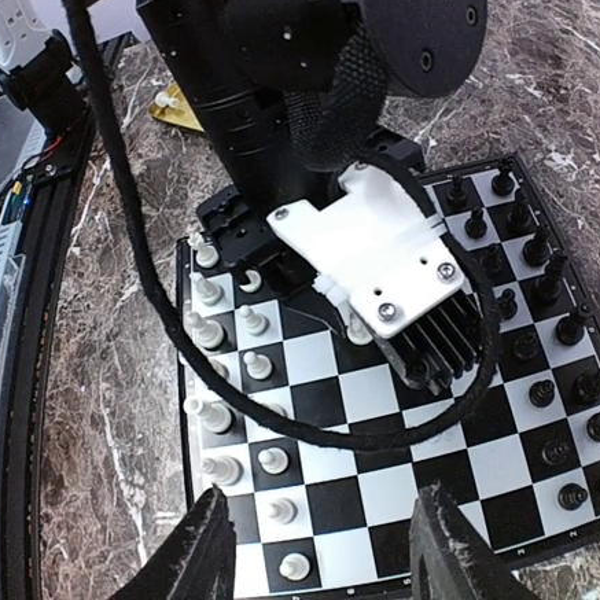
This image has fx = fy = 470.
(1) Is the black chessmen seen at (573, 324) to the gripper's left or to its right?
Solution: Right.
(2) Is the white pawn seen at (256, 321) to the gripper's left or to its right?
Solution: Left.
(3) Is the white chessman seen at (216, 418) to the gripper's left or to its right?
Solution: Left.
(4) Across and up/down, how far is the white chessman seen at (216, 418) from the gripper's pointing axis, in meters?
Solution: 0.066m left and 0.114m down.
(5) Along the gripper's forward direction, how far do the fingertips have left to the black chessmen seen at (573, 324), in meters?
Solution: 0.156m.
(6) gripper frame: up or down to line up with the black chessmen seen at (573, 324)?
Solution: Down.
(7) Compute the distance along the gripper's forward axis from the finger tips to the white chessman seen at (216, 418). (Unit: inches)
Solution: 5.9in.
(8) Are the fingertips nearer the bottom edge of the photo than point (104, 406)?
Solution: Yes.
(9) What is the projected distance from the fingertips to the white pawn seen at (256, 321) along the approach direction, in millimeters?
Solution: 200mm.
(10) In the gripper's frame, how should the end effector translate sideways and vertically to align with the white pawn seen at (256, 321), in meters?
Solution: 0.044m left and 0.074m down.
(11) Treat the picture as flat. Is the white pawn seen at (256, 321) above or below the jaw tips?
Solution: Above.
